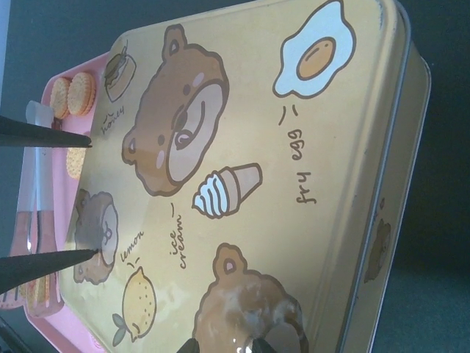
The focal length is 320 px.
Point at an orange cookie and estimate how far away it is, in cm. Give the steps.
Pixel: (81, 98)
Opposite edges: (81, 72), (81, 115)
Span in the image = 115 - 72 = 43 px
Physical span ~ 4.6 cm
Depth = focal length * physical span / span in the image = 320 * 4.6 / 43 = 34.2 cm
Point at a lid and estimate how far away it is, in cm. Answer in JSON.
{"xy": [239, 106], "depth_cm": 13.2}
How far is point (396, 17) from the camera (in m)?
0.094
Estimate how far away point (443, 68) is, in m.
0.134
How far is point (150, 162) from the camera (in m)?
0.169
